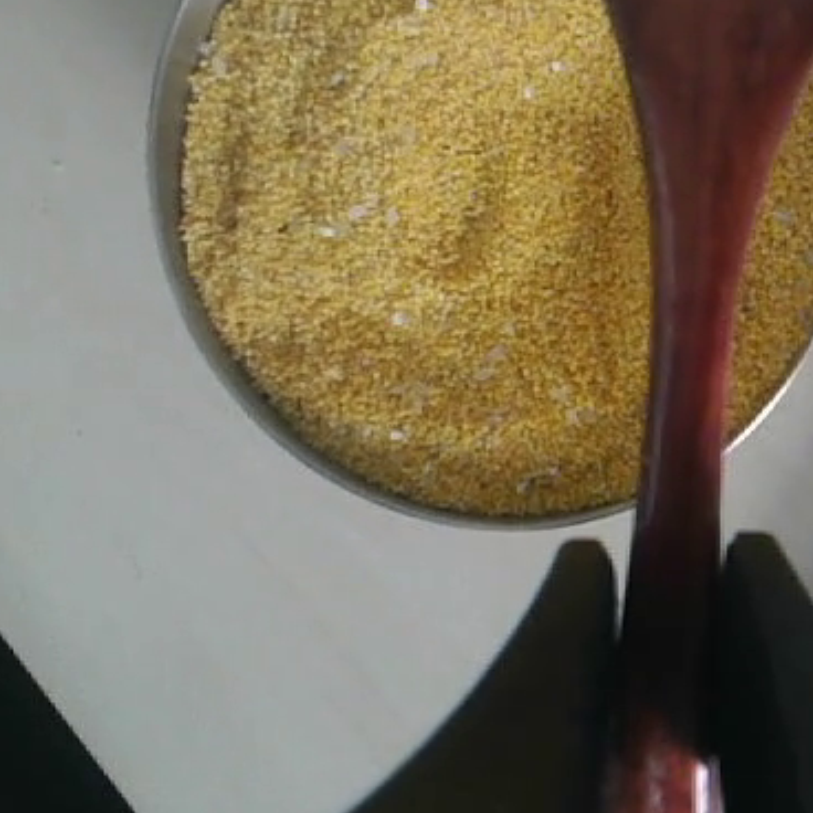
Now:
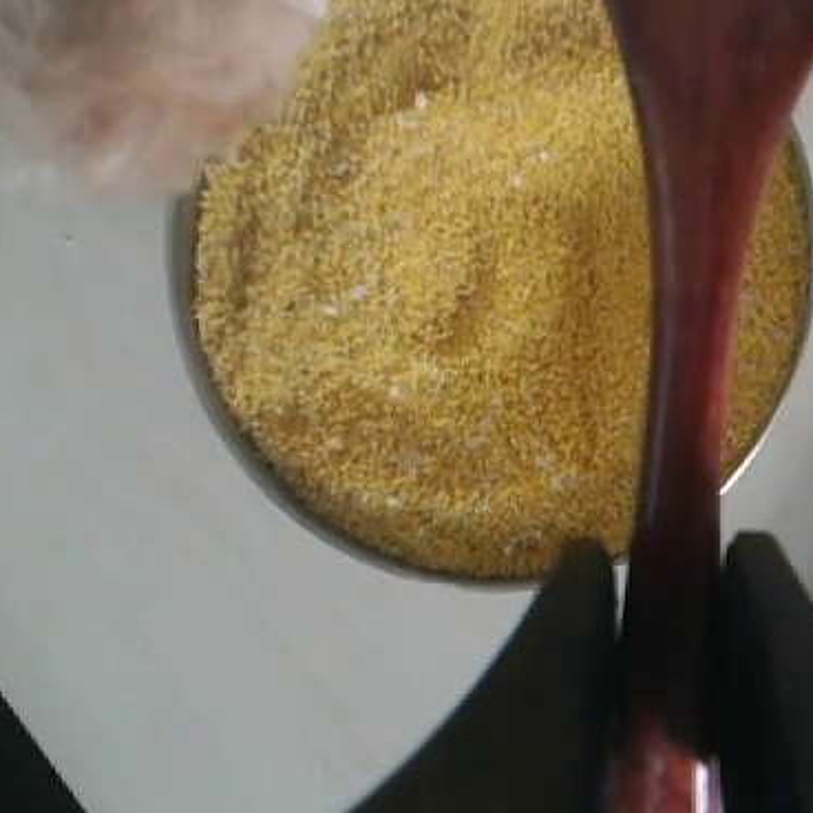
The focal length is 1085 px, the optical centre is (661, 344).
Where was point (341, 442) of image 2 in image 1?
[340, 373]
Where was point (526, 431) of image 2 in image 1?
[540, 362]
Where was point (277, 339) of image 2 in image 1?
[270, 262]
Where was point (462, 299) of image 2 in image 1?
[470, 220]
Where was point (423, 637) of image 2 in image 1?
[433, 581]
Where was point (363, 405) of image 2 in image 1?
[364, 333]
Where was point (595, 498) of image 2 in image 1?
[614, 432]
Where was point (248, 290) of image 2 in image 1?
[239, 210]
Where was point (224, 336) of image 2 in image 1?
[213, 260]
